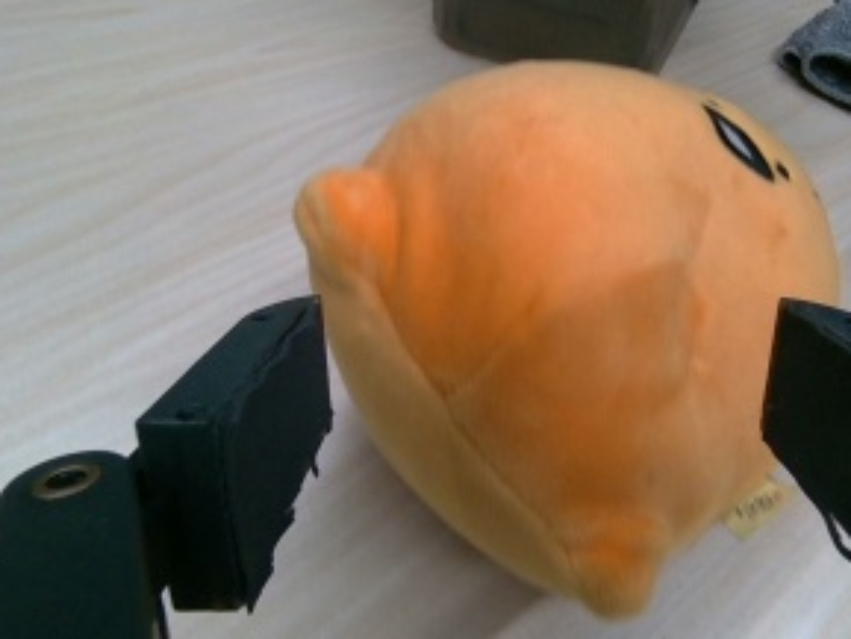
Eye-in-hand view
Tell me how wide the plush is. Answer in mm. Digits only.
113

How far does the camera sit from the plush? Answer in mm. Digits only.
121

